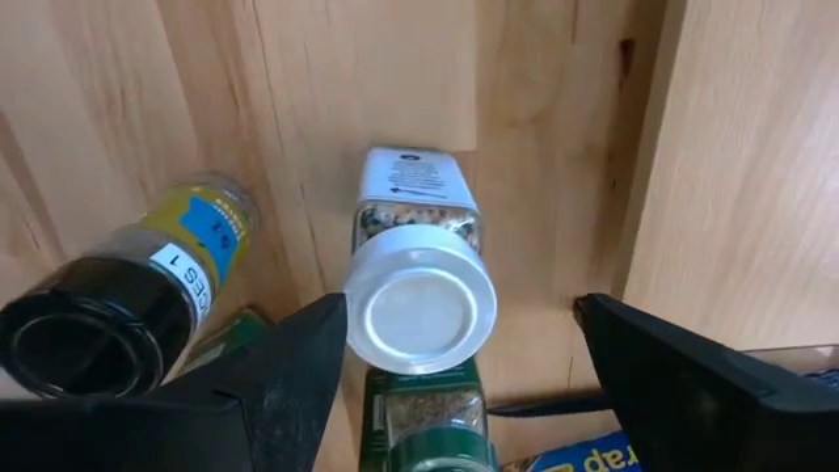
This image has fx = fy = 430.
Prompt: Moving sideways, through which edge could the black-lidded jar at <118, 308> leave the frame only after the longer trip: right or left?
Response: right

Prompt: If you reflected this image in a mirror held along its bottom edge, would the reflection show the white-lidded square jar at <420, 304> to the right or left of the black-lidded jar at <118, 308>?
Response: right

